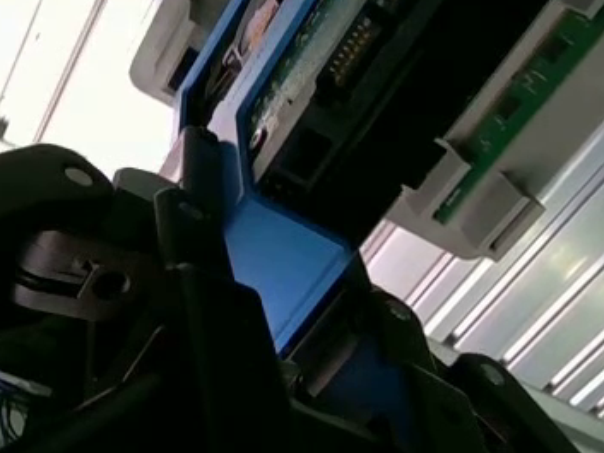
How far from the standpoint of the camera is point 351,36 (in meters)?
0.12

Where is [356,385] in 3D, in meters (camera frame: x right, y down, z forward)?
(0.009, 0.027, 0.116)

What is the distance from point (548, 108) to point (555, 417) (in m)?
0.22

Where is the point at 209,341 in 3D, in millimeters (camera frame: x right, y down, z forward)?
(-11, 14, 82)

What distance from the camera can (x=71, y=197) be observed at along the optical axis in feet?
0.33

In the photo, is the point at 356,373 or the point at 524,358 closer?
the point at 356,373

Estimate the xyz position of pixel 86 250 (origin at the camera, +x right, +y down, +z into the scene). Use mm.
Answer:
(-33, 4, 102)

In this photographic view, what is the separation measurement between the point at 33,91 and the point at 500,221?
8.99 inches

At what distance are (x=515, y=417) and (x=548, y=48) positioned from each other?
23.5 cm

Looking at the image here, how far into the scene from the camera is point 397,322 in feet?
0.41

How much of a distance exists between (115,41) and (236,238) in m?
0.20

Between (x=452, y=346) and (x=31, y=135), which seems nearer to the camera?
(x=31, y=135)

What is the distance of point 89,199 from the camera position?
104 mm

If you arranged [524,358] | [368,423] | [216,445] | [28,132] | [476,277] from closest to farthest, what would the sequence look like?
1. [216,445]
2. [368,423]
3. [28,132]
4. [476,277]
5. [524,358]

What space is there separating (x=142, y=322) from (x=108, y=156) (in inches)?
9.55

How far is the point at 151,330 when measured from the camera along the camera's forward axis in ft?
0.31

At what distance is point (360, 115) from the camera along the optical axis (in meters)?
0.12

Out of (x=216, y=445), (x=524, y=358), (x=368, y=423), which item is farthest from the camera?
(x=524, y=358)

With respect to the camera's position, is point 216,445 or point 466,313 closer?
point 216,445

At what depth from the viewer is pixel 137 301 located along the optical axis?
0.11 metres

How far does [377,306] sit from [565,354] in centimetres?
33.7

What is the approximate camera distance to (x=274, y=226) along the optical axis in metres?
0.13

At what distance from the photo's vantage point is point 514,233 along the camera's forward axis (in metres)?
0.34
